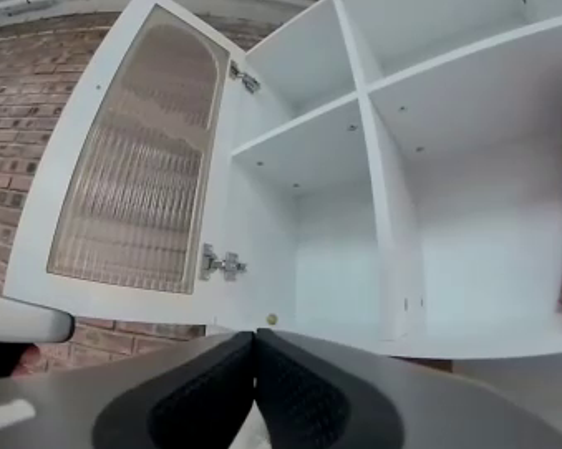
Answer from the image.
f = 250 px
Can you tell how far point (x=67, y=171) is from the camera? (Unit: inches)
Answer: 9.9in
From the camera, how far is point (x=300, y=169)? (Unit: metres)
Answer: 0.520m
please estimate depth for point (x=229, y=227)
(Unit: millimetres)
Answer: 451mm
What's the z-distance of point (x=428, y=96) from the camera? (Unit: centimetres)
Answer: 30.2cm
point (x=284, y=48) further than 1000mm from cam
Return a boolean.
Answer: False
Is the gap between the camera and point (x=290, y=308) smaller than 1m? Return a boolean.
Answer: True
